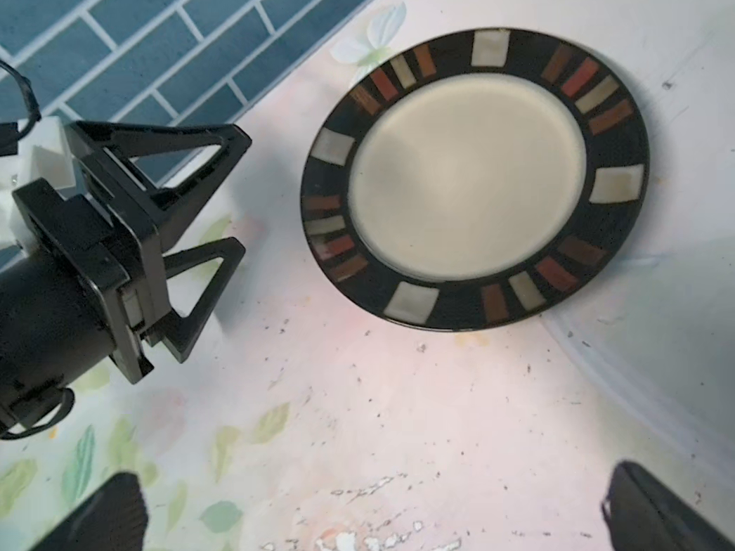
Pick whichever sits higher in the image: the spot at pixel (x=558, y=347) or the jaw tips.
the spot at pixel (x=558, y=347)
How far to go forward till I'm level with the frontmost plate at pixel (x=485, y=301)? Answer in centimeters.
approximately 16 centimeters
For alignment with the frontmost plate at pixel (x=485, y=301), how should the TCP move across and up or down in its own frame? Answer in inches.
right: 3 inches, down: 3 inches
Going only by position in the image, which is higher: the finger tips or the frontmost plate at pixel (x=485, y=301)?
the frontmost plate at pixel (x=485, y=301)
